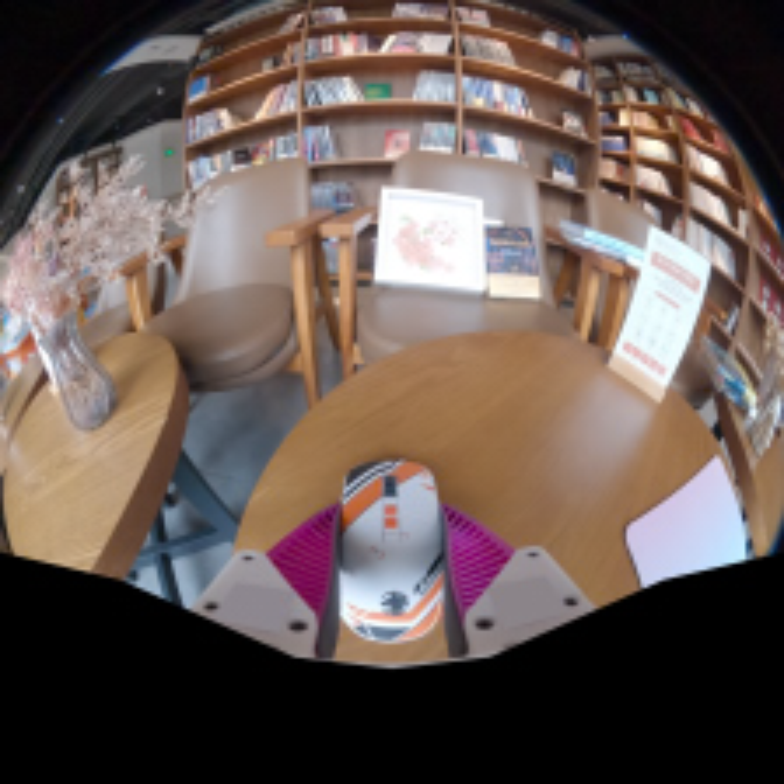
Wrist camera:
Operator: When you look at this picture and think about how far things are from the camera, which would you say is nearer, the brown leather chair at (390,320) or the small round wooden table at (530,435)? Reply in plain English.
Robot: It looks like the small round wooden table is nearer.
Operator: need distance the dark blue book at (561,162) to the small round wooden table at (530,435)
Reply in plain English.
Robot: Around 191.3 cm.
